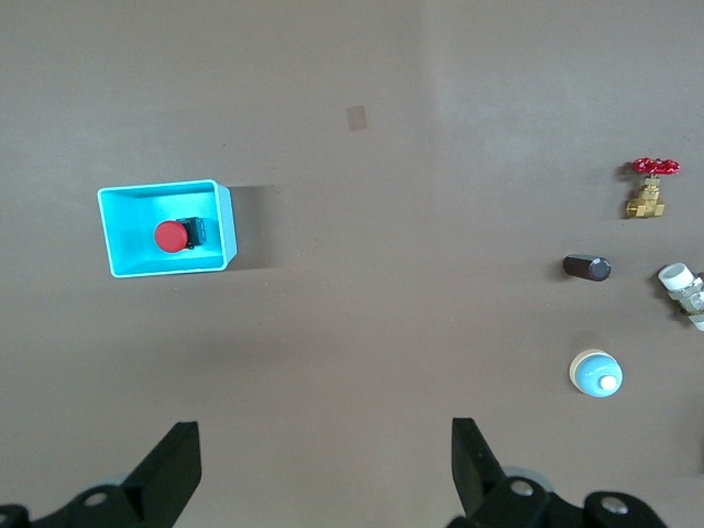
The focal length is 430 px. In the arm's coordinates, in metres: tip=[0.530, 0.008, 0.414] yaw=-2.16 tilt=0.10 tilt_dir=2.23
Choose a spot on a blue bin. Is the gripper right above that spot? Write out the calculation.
Blue bin: pixel (227, 220)
Going straight down, the gripper lands at: (357, 259)
Gap right in the picture ≈ -0.162 m
Gap up in the picture ≈ 0.057 m
Picture right, in the arm's axes = (cos(yaw), sin(yaw)) = (cos(-2.16), sin(-2.16)) = (-0.556, -0.831)
Picture up, in the arm's axes = (-sin(yaw), cos(yaw)) = (0.831, -0.556)
Move = gap right × picture right + gap up × picture up = -0.162 × (-0.556, -0.831) + 0.057 × (0.831, -0.556) = (0.137, 0.103) m
New position = tip + move = (0.530, 0.008) + (0.137, 0.103) = (0.667, 0.111) m
Distance to move = √(0.137² + 0.103²) = 0.171 m
Lined up (within 0.02 m)? 0.171 ≥ 0.02, so no
